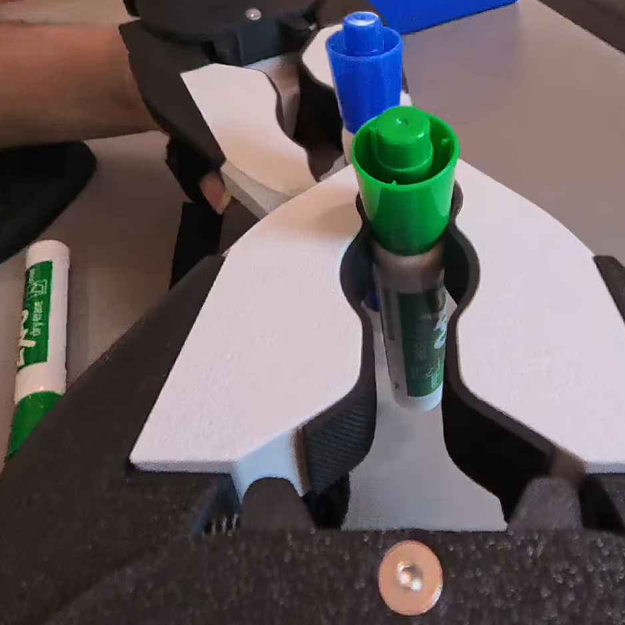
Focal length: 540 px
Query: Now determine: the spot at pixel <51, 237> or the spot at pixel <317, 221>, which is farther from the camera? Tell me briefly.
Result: Farther: the spot at pixel <51, 237>
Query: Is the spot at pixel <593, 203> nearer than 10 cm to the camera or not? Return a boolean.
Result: False
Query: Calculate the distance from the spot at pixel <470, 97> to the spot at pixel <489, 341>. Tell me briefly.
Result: Roughly 30.7 cm in a straight line.
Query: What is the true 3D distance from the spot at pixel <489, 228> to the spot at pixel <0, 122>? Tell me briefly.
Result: Roughly 32.8 cm in a straight line.
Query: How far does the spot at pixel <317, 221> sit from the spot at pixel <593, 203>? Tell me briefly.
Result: My estimate is 20.8 cm.
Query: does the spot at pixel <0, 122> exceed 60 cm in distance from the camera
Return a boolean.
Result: False
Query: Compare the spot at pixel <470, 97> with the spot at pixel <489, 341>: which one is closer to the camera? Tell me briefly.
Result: The nearer one is the spot at pixel <489, 341>.
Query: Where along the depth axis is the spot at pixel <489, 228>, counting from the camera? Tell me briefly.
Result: 9.6 cm.
